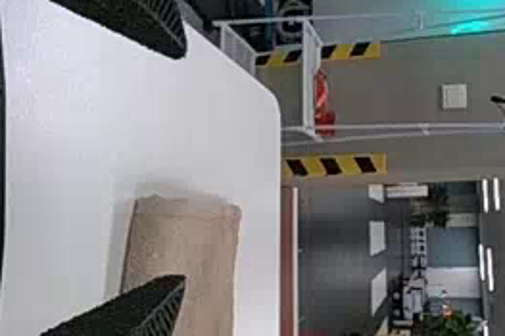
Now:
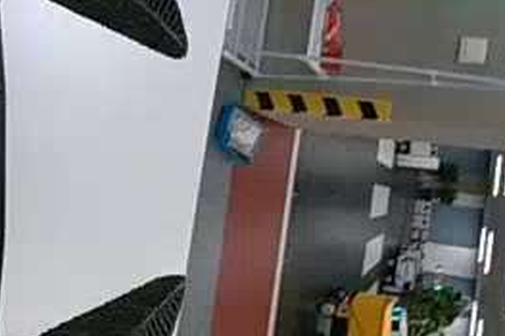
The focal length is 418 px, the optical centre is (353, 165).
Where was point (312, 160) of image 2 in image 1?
[309, 210]
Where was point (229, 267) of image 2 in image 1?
out of view
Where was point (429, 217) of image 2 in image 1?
[425, 243]
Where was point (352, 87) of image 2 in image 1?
[347, 145]
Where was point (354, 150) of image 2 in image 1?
[347, 193]
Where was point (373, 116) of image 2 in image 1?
[371, 169]
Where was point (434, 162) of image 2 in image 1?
[423, 189]
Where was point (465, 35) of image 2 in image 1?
[445, 83]
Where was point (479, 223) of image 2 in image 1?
[475, 241]
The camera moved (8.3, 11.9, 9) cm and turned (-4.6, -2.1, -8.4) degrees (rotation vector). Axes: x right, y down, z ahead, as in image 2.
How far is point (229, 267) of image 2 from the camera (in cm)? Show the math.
Match in image 1: out of view, so can't triangulate
Depth by eye ≈ 244.8 cm
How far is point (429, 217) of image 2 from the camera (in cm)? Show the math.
Match in image 1: (425, 243)
Lens distortion: small
Corrected for the turn = (425, 243) rotated by (4.6, 2.1, 8.4) degrees = (430, 220)
Parallax in y = 220 - 217 = 3 px, too small to triangulate
Depth by eye ≈ 1452.5 cm
